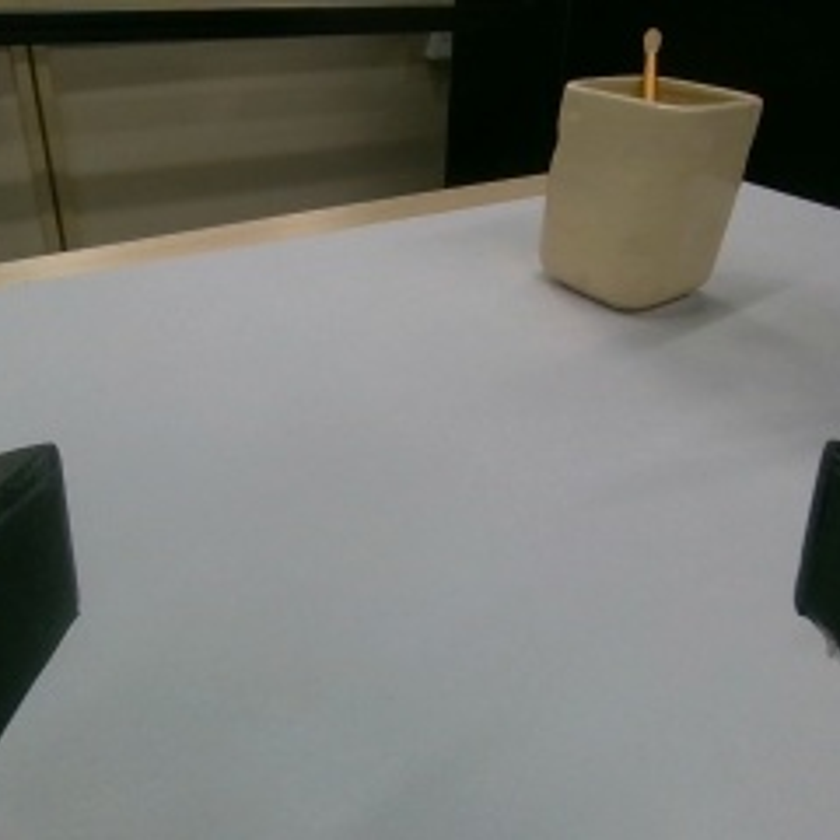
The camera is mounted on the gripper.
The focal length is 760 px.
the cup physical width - 9.7 cm
